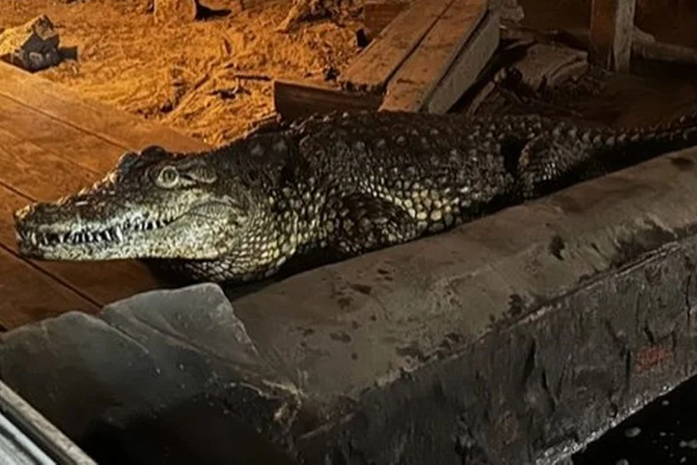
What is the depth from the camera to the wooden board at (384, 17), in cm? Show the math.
Edges: (368, 32), (401, 2)
Physical size parallel to the image plane: about 26.6 cm
Size in the image = sqrt((401 - 368)^2 + (32 - 2)^2) = 45 px
Focal length: about 1080 px
Depth = focal length * physical size / size in the image = 1080 * 26.6 / 45 = 638.4 cm
